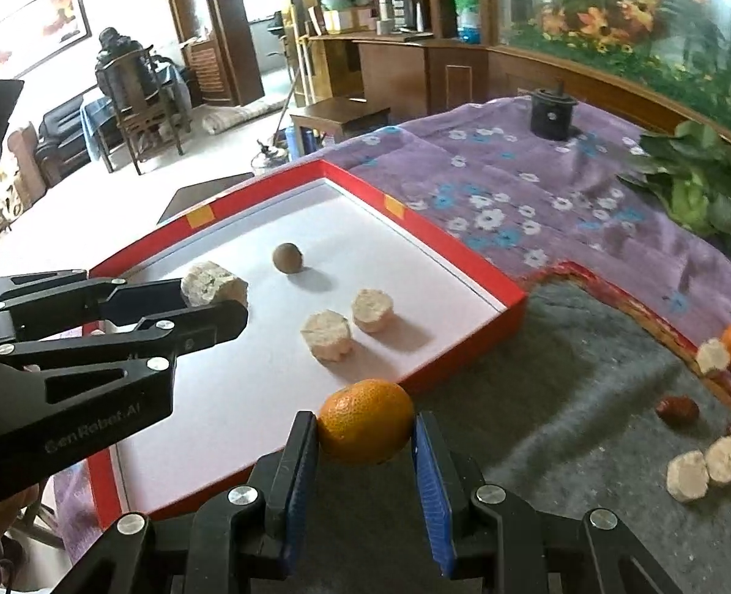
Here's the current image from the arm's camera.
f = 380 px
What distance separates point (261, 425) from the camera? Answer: about 189 mm
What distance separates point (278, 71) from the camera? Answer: about 3811 mm
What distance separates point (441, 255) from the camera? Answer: about 262 mm
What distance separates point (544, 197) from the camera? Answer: about 334 mm
